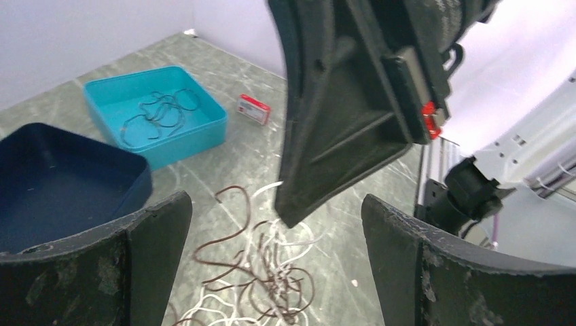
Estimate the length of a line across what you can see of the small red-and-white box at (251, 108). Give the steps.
Actual size ≈ 7.5 cm
Opposite edges: (237, 101), (269, 117)
Apparent size = √((269 - 237)² + (117 - 101)²) = 36 px
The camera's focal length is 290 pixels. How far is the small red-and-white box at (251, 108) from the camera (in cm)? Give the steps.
Depth = focal length × actual size / apparent size = 290 × 7.5 / 36 = 60.4 cm
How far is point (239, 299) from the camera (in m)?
0.374
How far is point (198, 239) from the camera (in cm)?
41.6
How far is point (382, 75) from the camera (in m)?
0.135
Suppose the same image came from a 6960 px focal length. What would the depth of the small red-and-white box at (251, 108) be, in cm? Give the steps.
Depth = focal length × actual size / apparent size = 6960 × 7.5 / 36 = 1450.0 cm
